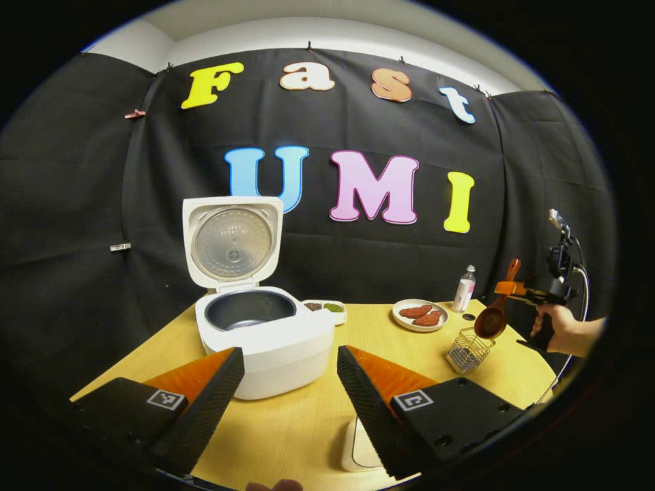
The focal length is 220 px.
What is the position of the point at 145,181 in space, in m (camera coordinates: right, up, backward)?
(-0.802, 0.348, -0.691)

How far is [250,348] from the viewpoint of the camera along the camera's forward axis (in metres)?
0.258

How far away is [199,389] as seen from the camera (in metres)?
0.070

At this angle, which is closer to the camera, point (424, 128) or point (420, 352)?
point (420, 352)

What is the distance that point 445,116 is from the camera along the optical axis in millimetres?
761

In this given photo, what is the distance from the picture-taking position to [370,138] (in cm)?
77.7

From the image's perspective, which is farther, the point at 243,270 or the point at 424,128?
the point at 424,128

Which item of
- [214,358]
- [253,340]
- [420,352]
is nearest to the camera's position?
[214,358]

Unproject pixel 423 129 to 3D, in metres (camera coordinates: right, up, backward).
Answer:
(0.453, 0.570, -0.775)

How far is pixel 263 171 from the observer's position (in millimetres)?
784

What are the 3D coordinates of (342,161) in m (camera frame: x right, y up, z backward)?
(0.068, 0.370, -0.792)

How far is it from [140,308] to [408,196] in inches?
53.85

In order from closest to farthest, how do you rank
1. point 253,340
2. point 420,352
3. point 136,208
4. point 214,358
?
point 214,358
point 253,340
point 420,352
point 136,208

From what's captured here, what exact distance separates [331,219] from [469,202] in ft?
2.168

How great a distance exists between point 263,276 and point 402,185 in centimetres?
65.5

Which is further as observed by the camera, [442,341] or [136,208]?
[136,208]

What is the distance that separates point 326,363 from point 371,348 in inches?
7.43

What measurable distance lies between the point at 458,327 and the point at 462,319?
7.5cm

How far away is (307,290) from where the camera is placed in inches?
34.63

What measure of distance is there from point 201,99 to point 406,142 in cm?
93.8

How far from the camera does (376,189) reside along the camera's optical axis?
0.818m

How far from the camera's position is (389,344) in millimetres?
528

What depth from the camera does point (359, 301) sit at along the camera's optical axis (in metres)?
0.897
